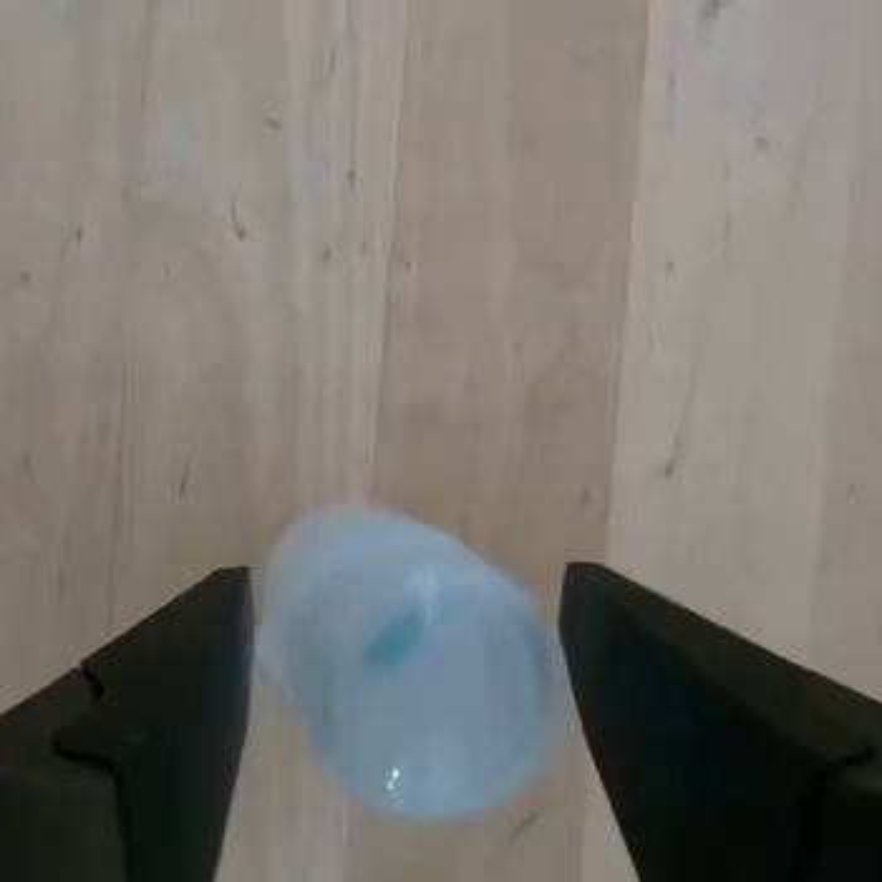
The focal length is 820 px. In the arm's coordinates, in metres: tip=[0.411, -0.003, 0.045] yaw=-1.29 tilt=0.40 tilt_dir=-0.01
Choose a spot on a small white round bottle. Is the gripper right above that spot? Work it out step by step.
Small white round bottle: at (409, 658)
Where the gripper would land: (405, 601)
Error right in the picture ≈ 0.000 m
Error up in the picture ≈ -0.007 m
Picture right, in the arm's axes = (cos(yaw), sin(yaw)) = (cos(-1.29), sin(-1.29)) = (0.277, -0.961)
Picture up, in the arm's axes = (-sin(yaw), cos(yaw)) = (0.961, 0.277)
Move = error right × picture right + error up × picture up = 0.000 × (0.277, -0.961) + (-0.007) × (0.961, 0.277) = (-0.007, -0.002) m
Goal = tip + move = (0.411, -0.003) + (-0.007, -0.002) = (0.404, -0.005) m
Length of the move = √((-0.007)² + (-0.002)²) = 0.007 m
Lined up (within 0.02 m)? 0.007 < 0.02, so yes
